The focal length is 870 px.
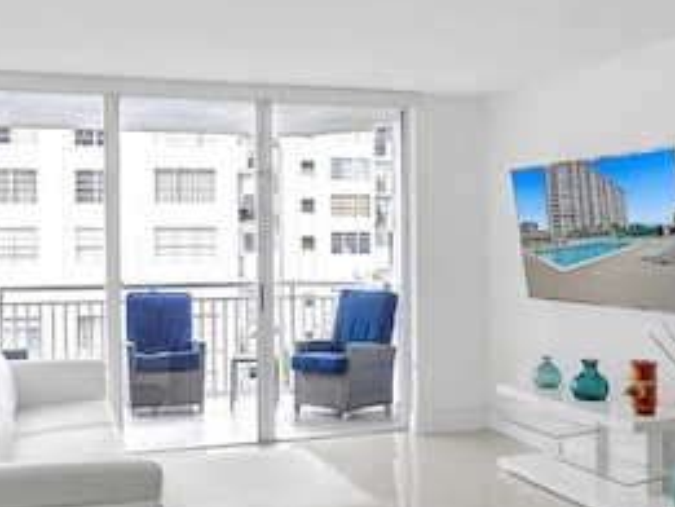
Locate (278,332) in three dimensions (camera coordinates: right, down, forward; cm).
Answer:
(-42, 54, 608)

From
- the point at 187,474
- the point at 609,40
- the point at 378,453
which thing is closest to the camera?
the point at 187,474

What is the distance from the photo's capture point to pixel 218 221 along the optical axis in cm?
588

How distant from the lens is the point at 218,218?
5879 millimetres

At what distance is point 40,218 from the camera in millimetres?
5489

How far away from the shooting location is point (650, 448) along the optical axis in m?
4.68

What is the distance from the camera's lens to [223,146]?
5873 mm

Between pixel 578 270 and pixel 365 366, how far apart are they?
1706 millimetres

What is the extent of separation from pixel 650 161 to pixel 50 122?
360cm

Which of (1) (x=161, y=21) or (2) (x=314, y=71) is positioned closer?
(1) (x=161, y=21)

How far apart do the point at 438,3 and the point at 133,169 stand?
2.63 metres

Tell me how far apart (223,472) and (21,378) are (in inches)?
72.2

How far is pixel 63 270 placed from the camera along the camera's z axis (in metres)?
5.56

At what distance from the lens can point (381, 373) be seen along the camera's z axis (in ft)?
20.4

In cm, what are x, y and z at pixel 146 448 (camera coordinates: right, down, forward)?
(-126, 128, 575)

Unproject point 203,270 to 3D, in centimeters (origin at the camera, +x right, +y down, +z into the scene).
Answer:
(-91, 11, 586)

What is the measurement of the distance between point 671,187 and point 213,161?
291cm

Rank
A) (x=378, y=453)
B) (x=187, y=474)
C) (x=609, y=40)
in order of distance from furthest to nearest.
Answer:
(x=378, y=453)
(x=609, y=40)
(x=187, y=474)

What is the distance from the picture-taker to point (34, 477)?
2.79 meters

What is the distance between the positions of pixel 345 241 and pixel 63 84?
2204 mm

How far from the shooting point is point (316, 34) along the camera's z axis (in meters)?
4.35

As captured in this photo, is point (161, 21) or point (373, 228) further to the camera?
point (373, 228)

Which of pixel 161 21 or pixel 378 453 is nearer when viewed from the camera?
pixel 161 21
